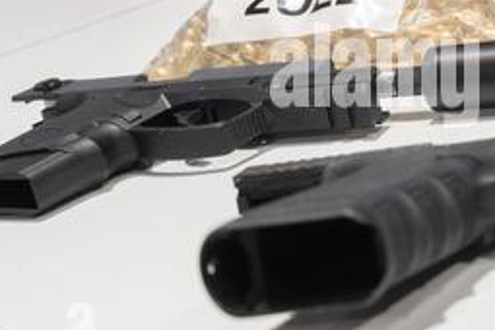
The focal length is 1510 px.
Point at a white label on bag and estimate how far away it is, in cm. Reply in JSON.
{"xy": [311, 2], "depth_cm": 74.5}
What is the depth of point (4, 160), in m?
0.657
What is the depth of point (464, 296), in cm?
51.3
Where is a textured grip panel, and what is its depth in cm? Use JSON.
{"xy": [346, 237], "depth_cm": 48.1}
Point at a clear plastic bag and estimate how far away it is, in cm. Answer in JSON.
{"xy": [424, 16], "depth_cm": 73.4}
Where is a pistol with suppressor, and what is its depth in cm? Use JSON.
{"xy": [330, 101], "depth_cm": 66.1}
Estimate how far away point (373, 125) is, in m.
0.667
